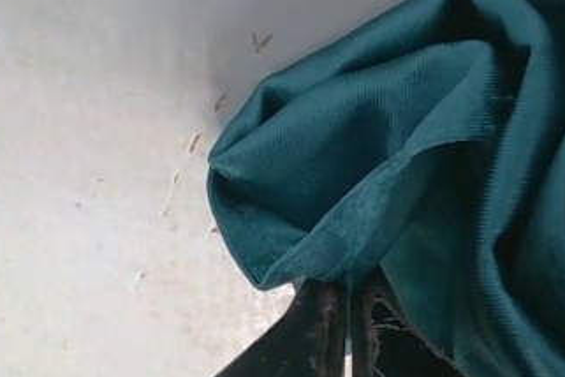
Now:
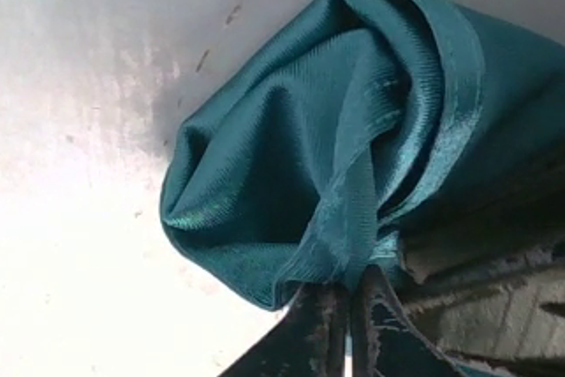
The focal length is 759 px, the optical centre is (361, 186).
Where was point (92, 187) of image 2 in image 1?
[100, 249]
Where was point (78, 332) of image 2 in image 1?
out of view
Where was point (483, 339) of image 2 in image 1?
out of view
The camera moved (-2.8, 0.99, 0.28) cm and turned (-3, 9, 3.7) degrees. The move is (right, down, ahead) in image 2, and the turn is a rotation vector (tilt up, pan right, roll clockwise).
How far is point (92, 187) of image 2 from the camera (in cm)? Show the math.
Match in image 1: (100, 249)
Lens distortion: small
With the camera's turn undone = (100, 249) rotated by (3, -9, -3.7) degrees = (-37, 234)
Parallax in x = -37 − 92 = -129 px
Pixels from centre = -37 − 361 = -398 px
Depth = (focal length × move right − pixels from centre × move ahead) / parallax = (759 × (-2.8) − (-398) × 0.28) / (-129) = (-2125.2 − (-111.44)) / (-129) = -2013.76 / (-129) = 15.6 cm
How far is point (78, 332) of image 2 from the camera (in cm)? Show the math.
Match in image 1: out of view, so can't triangulate
Estimated depth ≈ 18.4 cm
